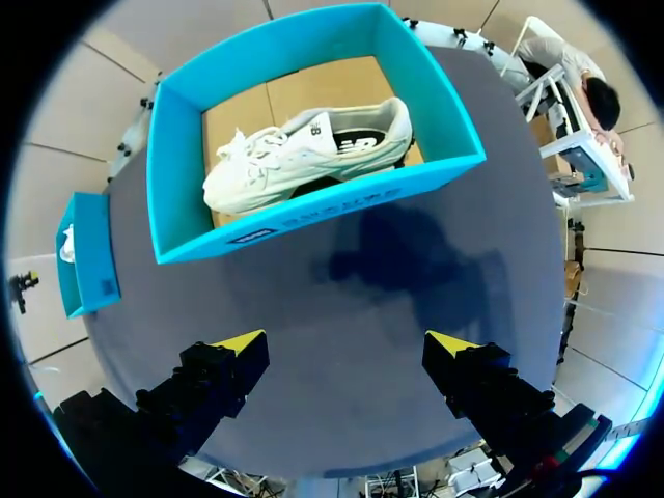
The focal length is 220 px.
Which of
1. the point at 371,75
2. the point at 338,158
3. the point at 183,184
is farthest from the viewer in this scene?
the point at 371,75

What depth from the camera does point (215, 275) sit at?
323mm

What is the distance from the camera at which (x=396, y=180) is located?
0.587 feet

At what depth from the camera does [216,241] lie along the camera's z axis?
0.194 metres

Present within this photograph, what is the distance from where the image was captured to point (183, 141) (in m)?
0.244

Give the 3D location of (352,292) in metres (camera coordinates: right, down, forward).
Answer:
(0.009, 0.054, 0.321)

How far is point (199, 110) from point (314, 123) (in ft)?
1.007

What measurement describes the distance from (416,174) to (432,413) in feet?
1.452

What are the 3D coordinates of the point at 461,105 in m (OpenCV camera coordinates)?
(0.123, -0.160, 0.168)

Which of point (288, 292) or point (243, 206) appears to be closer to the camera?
point (243, 206)

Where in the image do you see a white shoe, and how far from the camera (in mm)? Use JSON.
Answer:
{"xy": [312, 155], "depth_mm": 197}

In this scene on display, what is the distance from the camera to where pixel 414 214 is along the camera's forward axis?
311mm

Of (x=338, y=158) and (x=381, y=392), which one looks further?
(x=381, y=392)

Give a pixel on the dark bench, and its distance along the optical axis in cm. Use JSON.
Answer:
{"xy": [353, 270], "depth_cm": 31.9}

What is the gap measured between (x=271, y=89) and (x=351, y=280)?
368 millimetres

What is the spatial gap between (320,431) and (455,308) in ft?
1.197

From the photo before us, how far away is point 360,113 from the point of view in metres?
0.221

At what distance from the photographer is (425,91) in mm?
210

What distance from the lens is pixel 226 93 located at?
279mm
